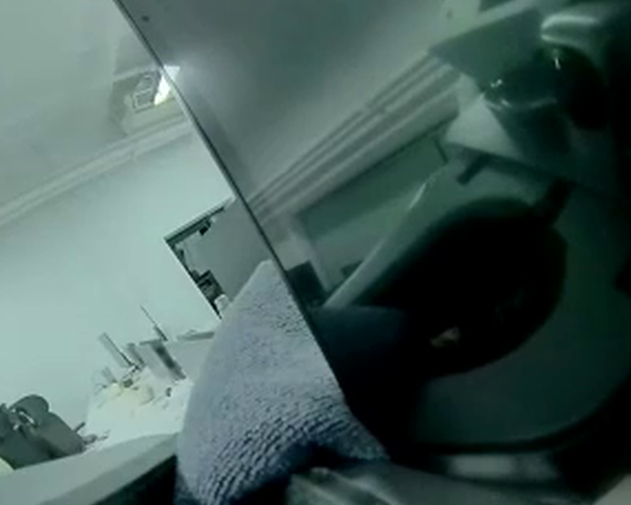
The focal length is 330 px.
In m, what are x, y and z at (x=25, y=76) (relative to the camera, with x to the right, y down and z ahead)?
(-2.430, -1.659, 2.052)

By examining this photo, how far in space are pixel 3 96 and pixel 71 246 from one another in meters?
1.71

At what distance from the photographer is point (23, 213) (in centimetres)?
268.2

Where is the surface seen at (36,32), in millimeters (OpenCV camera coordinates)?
(-2091, -1880, 1816)

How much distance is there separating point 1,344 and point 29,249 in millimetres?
1063

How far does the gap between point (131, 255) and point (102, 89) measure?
195.4 centimetres

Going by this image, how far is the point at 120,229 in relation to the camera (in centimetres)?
335.1

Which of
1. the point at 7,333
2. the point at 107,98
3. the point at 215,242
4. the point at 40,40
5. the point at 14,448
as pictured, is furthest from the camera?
the point at 107,98

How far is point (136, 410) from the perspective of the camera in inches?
56.41

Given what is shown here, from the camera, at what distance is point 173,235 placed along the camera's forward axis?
3.85m

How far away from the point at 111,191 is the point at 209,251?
335.7 centimetres

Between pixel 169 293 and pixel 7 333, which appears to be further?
pixel 169 293

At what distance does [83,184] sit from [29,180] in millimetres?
622

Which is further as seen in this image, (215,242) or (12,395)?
(12,395)

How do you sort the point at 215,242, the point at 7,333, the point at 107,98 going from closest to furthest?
1. the point at 215,242
2. the point at 7,333
3. the point at 107,98

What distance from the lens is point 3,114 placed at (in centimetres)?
211.9

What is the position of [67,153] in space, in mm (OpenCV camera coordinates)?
(-2796, -1221, 3113)

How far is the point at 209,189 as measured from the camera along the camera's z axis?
4.21 m

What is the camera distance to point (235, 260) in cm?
76.5

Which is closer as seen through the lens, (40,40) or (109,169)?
(40,40)

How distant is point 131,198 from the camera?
3.52 metres

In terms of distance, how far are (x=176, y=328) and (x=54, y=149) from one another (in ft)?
8.54

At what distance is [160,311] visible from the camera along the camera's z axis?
133.83 inches
